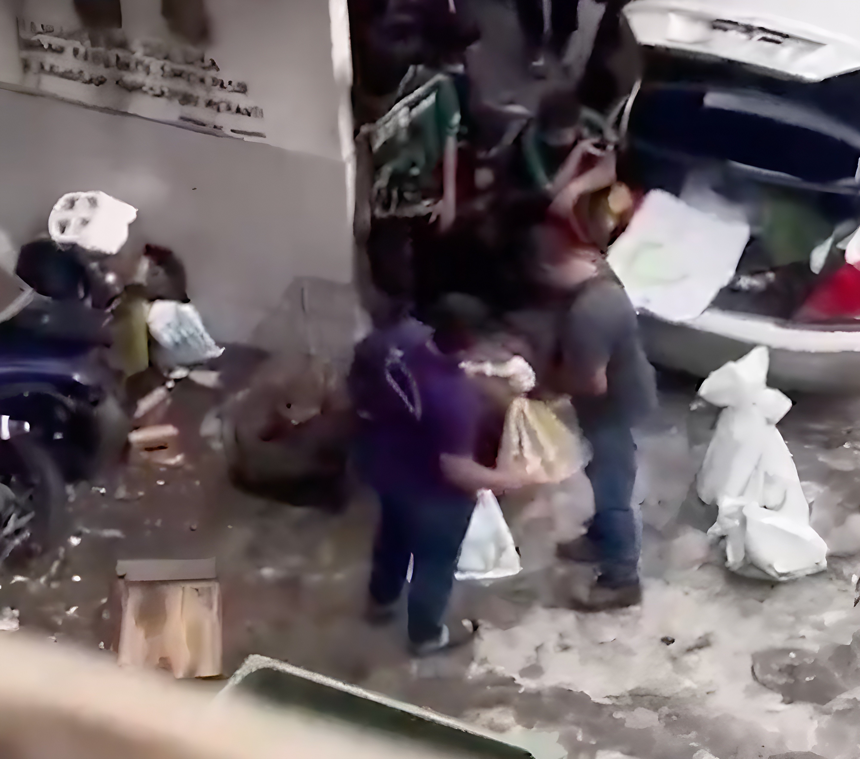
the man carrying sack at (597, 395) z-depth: 16.5 feet
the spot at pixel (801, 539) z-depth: 16.4 feet
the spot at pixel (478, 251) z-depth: 16.2 feet
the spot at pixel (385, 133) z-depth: 16.2 feet
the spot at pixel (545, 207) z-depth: 16.0 feet
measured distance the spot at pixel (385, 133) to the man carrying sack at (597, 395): 4.4 feet
